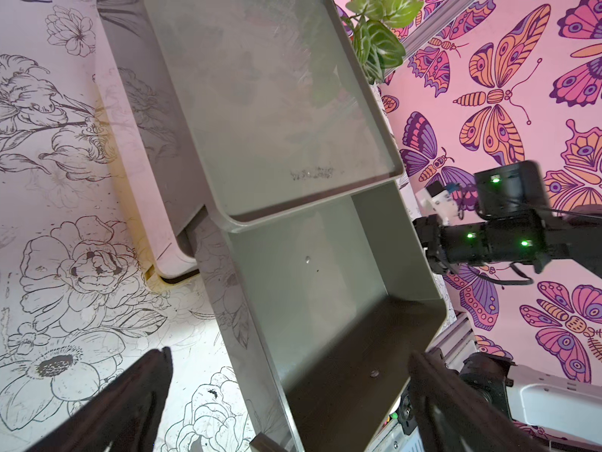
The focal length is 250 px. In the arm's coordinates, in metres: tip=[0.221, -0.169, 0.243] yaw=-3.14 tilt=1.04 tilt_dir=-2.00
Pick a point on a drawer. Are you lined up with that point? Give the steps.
Drawer: pixel (312, 298)
Spot straight below the gripper: (161, 353)
Gap right in the image ≈ 0.081 m
Gap up in the image ≈ 0.042 m
Image right, in the arm's axes = (cos(yaw), sin(yaw)) = (cos(-3.14), sin(-3.14)) = (-1.000, -0.002)
Image up, in the arm's axes = (-sin(yaw), cos(yaw)) = (0.002, -1.000)
Move = gap right × image right + gap up × image up = 0.081 × (-1.000, -0.002) + 0.042 × (0.002, -1.000) = (-0.081, -0.042) m
Goal = tip + move = (0.221, -0.169) + (-0.081, -0.042) = (0.140, -0.211) m
Distance to move = √((-0.081)² + (-0.042)²) = 0.091 m
Lined up (within 0.02 m)? 0.091 ≥ 0.02, so no
